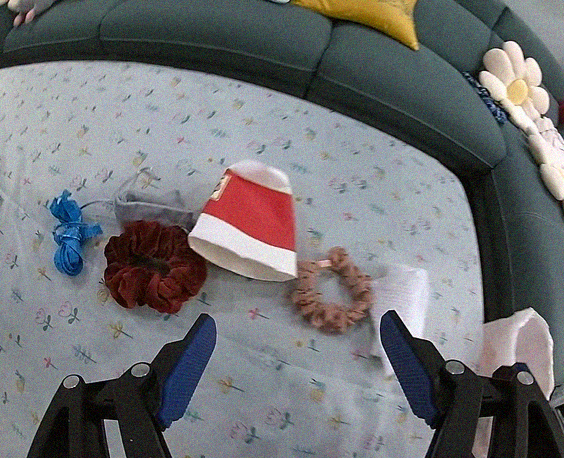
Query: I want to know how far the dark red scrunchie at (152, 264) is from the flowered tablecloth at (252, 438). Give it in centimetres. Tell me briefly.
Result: About 15.6 cm, straight-line.
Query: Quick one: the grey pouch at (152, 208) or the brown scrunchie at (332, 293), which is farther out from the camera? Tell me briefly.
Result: The brown scrunchie is further away.
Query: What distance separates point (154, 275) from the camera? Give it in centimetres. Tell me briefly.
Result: Roughly 17.6 cm from the viewpoint.
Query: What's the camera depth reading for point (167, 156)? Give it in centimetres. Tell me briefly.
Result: It's roughly 24.7 cm from the lens.
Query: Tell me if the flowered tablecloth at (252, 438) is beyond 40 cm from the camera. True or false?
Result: False
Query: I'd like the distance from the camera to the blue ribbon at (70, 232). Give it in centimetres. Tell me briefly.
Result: The camera is 17.0 cm from the blue ribbon at (70, 232).
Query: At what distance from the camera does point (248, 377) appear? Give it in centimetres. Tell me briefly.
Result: Somewhere near 18.2 cm.
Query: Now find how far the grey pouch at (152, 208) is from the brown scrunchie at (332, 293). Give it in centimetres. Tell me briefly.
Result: Somewhere around 16.9 cm.
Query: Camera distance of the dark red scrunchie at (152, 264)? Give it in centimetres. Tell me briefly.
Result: The depth is 18.5 cm.
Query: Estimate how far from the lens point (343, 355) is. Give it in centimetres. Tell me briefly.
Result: Close to 20.7 cm.
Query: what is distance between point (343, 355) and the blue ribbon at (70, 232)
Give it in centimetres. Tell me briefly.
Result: About 25.4 cm apart.
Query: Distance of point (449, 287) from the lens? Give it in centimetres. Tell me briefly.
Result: Depth: 26.5 cm.
